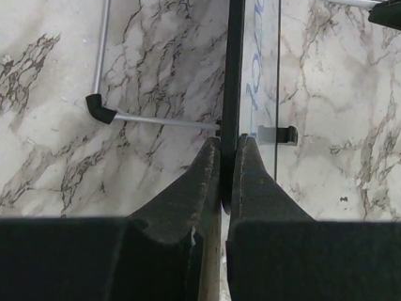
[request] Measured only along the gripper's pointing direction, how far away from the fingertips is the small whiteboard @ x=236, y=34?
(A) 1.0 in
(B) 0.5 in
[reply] A
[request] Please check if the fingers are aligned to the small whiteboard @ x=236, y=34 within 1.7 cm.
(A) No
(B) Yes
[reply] A
